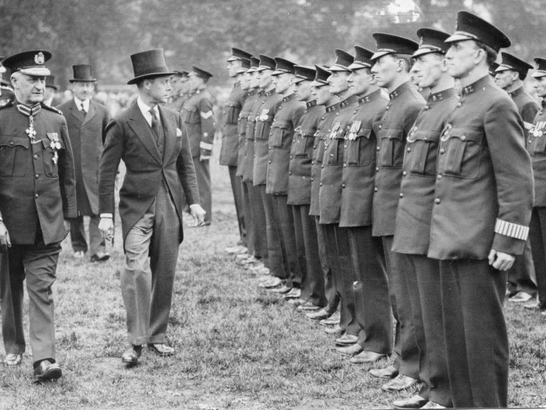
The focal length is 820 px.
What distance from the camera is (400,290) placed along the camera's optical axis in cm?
556

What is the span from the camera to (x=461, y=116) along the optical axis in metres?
4.54

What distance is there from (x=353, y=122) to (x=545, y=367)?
2.30 m

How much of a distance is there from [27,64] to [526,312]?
201 inches

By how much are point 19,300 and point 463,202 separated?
3559 mm

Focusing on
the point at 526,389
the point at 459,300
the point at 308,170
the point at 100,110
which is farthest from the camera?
the point at 100,110

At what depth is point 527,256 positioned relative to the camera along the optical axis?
8.73 metres

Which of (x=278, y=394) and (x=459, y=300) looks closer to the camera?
(x=459, y=300)

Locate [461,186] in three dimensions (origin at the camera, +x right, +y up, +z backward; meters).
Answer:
(1.03, 0.10, -4.52)

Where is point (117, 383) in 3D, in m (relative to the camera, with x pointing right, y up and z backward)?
(-1.10, -1.26, -5.83)

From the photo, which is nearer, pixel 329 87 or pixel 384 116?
pixel 384 116

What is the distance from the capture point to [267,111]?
372 inches

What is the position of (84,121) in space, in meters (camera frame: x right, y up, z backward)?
(-2.46, 1.09, -10.74)

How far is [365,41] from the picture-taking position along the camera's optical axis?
376 inches

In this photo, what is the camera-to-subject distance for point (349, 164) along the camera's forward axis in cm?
639

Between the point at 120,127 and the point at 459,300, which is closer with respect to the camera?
the point at 459,300

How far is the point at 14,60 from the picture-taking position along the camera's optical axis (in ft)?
19.5

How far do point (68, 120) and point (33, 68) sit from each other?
4.93 metres

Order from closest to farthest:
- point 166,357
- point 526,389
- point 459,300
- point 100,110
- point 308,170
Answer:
point 459,300, point 526,389, point 166,357, point 308,170, point 100,110

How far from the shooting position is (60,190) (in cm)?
638

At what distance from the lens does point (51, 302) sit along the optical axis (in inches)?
239

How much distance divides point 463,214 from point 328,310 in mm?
3537

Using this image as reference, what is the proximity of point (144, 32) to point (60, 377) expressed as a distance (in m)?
10.6
